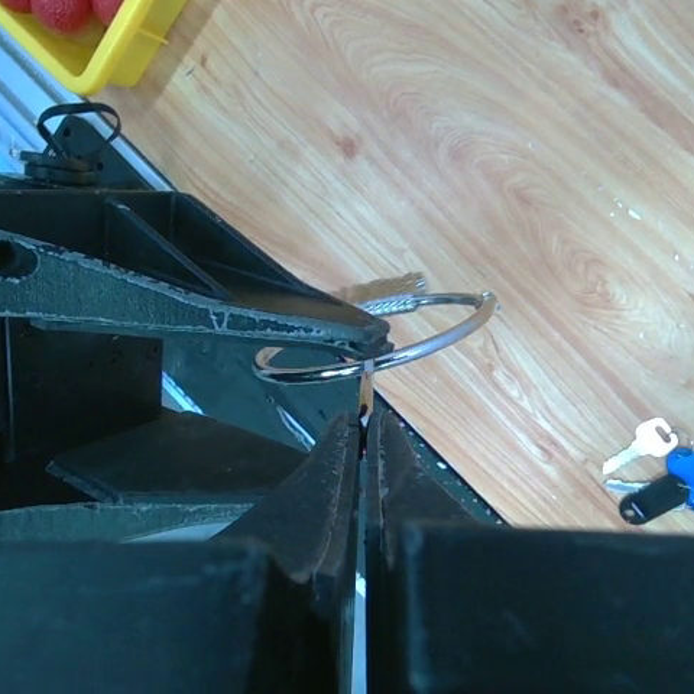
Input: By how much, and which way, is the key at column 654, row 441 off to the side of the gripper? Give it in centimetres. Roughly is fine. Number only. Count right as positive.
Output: +20
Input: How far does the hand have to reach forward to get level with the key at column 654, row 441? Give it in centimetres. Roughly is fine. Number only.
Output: 14
